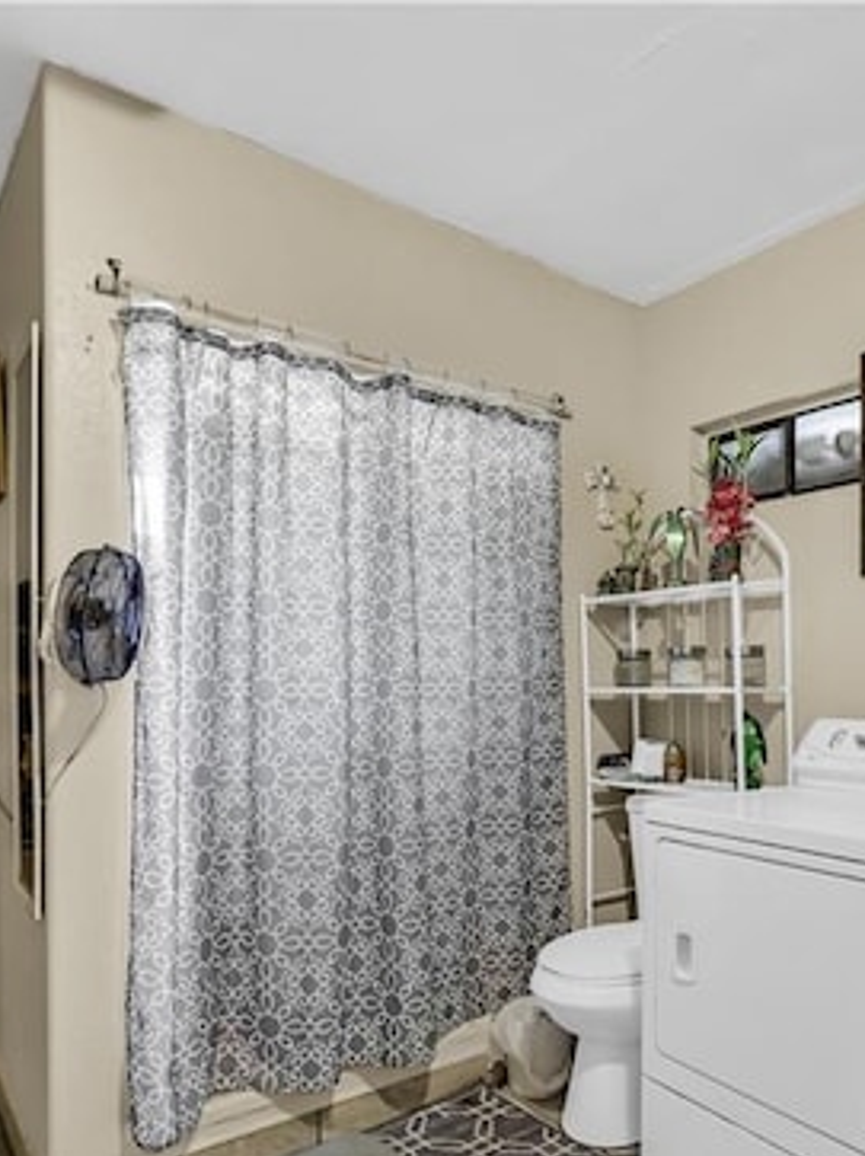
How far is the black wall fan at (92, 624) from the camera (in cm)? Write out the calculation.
Opposite edges: (104, 544), (95, 687)
Actual span ≈ 30.6 cm
Span in pixels = sqrt((104 - 95)^2 + (687 - 544)^2) = 143 px
Focal length ≈ 880 px
Distance = focal length * actual span / span in pixels = 880 * 30.6 / 143 = 188.3 cm
